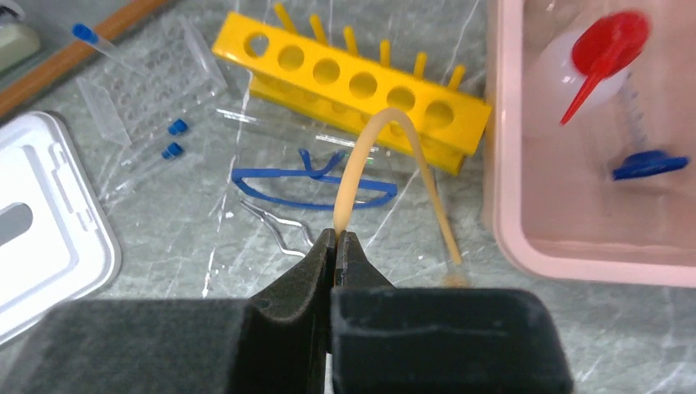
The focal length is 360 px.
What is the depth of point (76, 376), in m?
0.029
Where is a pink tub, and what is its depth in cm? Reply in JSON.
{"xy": [586, 227], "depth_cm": 33.2}
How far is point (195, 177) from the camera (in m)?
0.383
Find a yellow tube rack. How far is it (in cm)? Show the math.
Position in the image: (315, 78)
Endpoints: (222, 27), (482, 129)
Size in the image = sqrt((482 - 222)^2 + (129 - 27)^2) = 279 px
Real size: about 22.7 cm
Distance from the camera = focal length * real size / size in the image = 360 * 22.7 / 279 = 29.3 cm
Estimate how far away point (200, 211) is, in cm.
37.9
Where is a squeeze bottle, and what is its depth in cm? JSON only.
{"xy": [595, 71], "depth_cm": 21.3}
